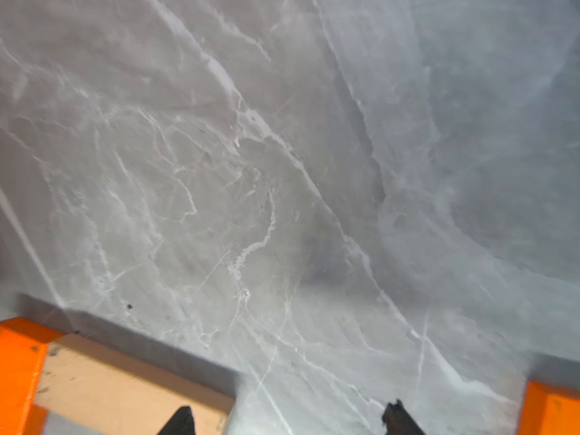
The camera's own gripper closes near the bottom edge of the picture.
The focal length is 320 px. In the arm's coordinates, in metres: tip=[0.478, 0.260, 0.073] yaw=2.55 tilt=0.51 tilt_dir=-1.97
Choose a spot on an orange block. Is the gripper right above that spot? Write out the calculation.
Orange block: at (569, 431)
Spot straight below the gripper: (305, 364)
Error right in the picture ≈ 0.106 m
Error up in the picture ≈ -0.016 m
Picture right, in the arm's axes = (cos(yaw), sin(yaw)) = (cos(2.55), sin(2.55)) = (-0.830, 0.558)
Picture up, in the arm's axes = (-sin(yaw), cos(yaw)) = (-0.558, -0.830)
Move = error right × picture right + error up × picture up = 0.106 × (-0.830, 0.558) + (-0.016) × (-0.558, -0.830) = (-0.079, 0.072) m
New position = tip + move = (0.478, 0.260) + (-0.079, 0.072) = (0.399, 0.332) m
Distance to move = √((-0.079)² + 0.072²) = 0.107 m
Lined up (within 0.02 m)? 0.107 ≥ 0.02, so no
